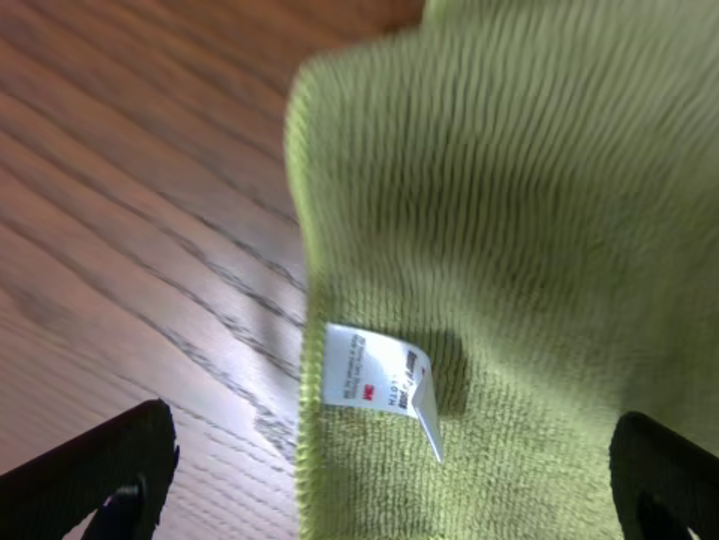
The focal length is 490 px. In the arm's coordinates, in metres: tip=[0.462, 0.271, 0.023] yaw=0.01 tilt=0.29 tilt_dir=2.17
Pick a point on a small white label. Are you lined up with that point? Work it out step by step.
Small white label: at (376, 368)
Going straight down, the gripper lands at: (407, 392)
Gap right in the picture: about -0.008 m
Gap up in the picture: about 0.005 m
Picture right, in the arm's axes = (cos(yaw), sin(yaw)) = (cos(0.01), sin(0.01)) = (1.000, 0.010)
Picture up, in the arm's axes = (-sin(yaw), cos(yaw)) = (-0.010, 1.000)
Move = gap right * picture right + gap up * picture up = -0.008 * (1.000, 0.010) + 0.005 * (-0.010, 1.000) = (-0.008, 0.005) m
Goal = tip + move = (0.462, 0.271) + (-0.008, 0.005) = (0.454, 0.276) m
Distance to move = sqrt((-0.008)^2 + 0.005^2) = 0.009 m
Lined up (within 0.02 m)? 0.009 < 0.02, so yes
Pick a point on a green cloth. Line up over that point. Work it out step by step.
Green cloth: at (583, 164)
Going straight down, the gripper lands at: (407, 392)
Gap right in the picture: about 0.037 m
Gap up in the picture: about 0.055 m
Picture right, in the arm's axes = (cos(yaw), sin(yaw)) = (cos(0.01), sin(0.01)) = (1.000, 0.010)
Picture up, in the arm's axes = (-sin(yaw), cos(yaw)) = (-0.010, 1.000)
Move = gap right * picture right + gap up * picture up = 0.037 * (1.000, 0.010) + 0.055 * (-0.010, 1.000) = (0.036, 0.055) m
Goal = tip + move = (0.462, 0.271) + (0.036, 0.055) = (0.498, 0.326) m
Distance to move = sqrt(0.036^2 + 0.055^2) = 0.066 m
Already lined up (within 0.02 m)? 0.066 >= 0.02, so no
